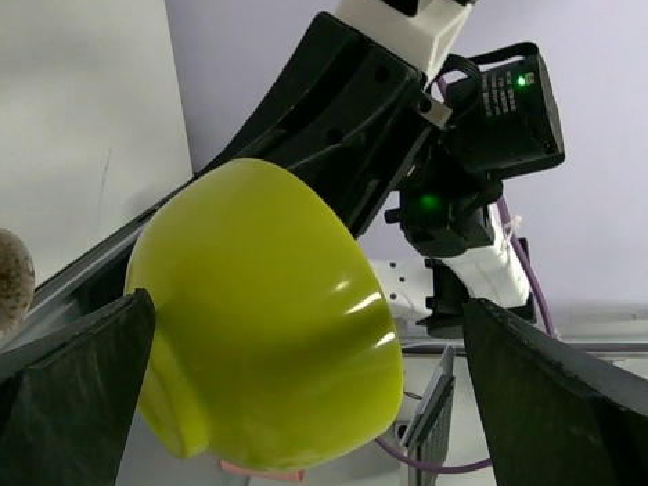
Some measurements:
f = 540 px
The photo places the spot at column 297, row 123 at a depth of 236 mm.
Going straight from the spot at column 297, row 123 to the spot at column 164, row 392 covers 130 mm.
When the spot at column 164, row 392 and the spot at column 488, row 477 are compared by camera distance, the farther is the spot at column 488, row 477.
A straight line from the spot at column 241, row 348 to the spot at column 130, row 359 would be 27 mm long.
